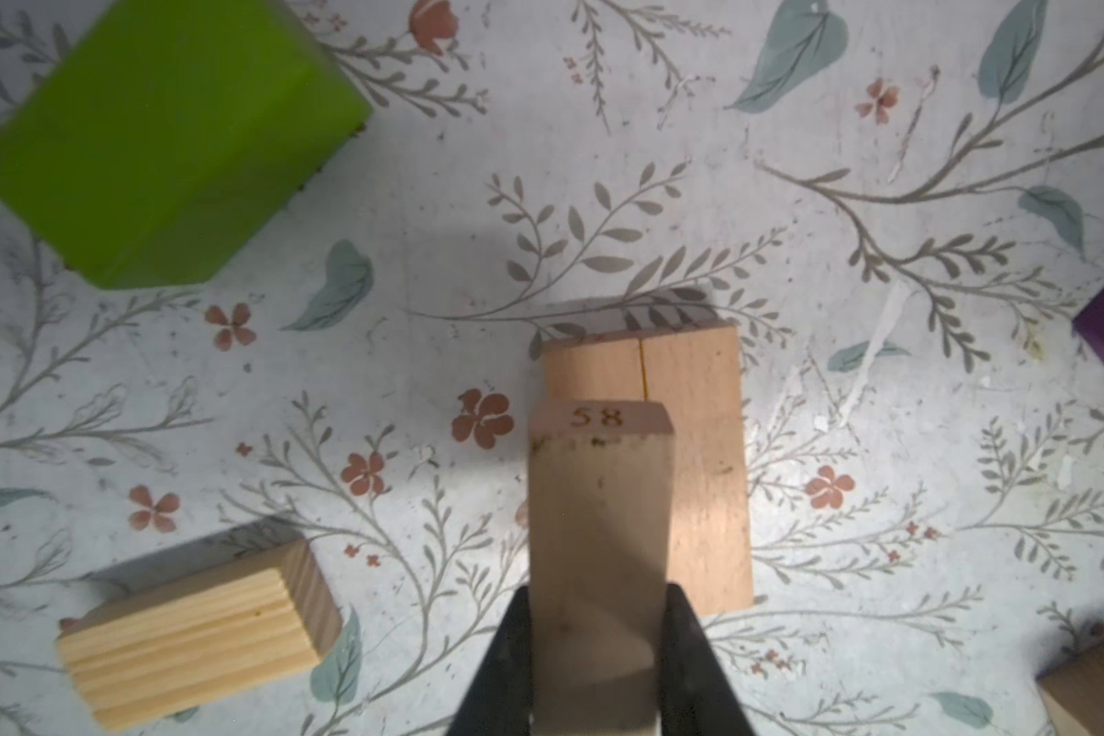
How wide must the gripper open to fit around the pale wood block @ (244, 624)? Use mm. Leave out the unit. 31
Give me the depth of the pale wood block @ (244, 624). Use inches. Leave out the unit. 4.8
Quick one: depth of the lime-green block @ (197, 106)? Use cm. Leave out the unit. 8.7
